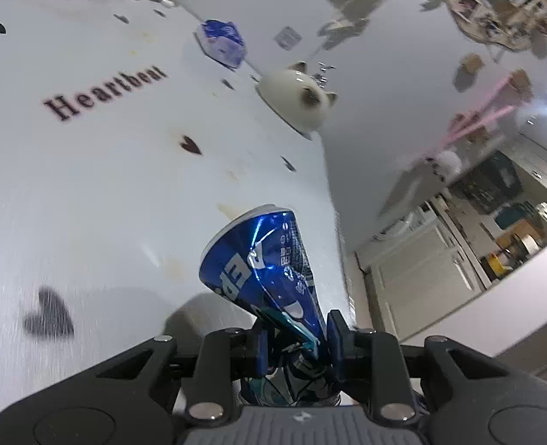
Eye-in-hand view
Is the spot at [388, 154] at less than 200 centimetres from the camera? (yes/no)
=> yes
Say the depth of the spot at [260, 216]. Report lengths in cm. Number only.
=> 12.5
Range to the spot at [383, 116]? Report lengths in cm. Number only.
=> 85.4
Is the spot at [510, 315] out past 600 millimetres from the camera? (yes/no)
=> yes
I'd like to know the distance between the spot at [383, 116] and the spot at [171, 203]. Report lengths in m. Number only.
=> 0.780
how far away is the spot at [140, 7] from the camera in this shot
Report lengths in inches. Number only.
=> 18.6
